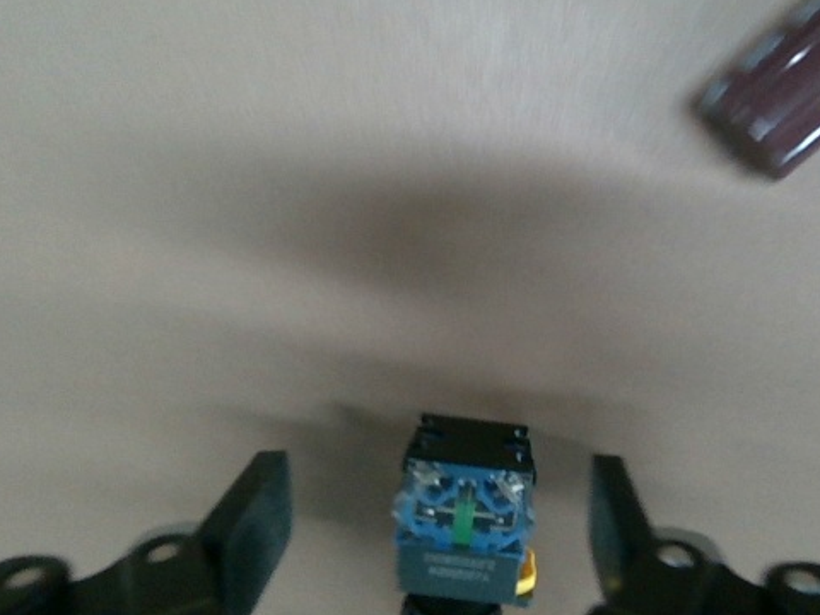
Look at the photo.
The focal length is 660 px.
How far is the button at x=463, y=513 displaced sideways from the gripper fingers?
Right by 0.5 cm.
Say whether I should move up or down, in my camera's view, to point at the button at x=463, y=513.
Down.
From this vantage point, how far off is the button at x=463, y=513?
16.8 cm.
